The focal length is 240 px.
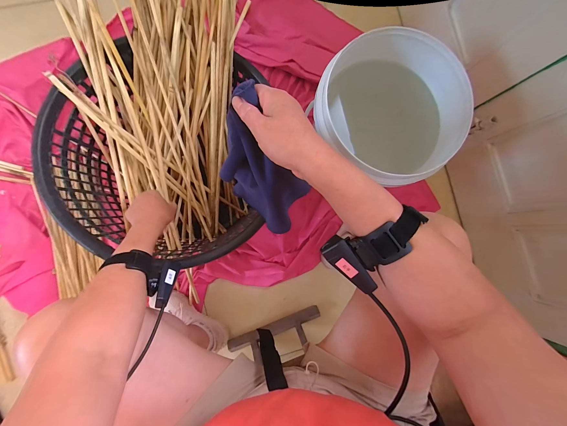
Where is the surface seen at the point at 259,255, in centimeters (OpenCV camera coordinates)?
(-7.0, 12.3, 71.4)

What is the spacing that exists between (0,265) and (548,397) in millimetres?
1054

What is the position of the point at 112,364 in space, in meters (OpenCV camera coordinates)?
(-0.174, 0.153, 0.248)

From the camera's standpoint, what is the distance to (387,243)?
24.0 centimetres

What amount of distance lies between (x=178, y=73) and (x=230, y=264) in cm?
47.8

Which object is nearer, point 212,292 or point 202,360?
point 202,360

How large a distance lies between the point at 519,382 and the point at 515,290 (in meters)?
0.618

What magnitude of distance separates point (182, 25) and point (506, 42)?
702mm

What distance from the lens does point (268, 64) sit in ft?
2.419

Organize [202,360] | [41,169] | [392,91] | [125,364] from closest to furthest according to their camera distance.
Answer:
[125,364] → [202,360] → [41,169] → [392,91]

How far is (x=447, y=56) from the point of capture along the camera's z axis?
18.41 inches

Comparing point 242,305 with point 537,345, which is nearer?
point 537,345

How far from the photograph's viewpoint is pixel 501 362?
0.629ft

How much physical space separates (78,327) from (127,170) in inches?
14.50

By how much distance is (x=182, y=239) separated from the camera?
64.1 cm

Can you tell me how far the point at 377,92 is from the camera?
0.618 m

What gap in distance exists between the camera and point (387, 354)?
339mm

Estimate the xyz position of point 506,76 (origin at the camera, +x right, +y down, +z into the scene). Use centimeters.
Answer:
(50.7, -31.1, 55.8)

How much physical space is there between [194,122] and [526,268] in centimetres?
85.4

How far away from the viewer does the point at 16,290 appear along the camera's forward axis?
25.38 inches

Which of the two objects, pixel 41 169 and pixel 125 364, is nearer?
pixel 125 364

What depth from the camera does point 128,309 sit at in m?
0.298

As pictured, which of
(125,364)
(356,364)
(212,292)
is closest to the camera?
(125,364)
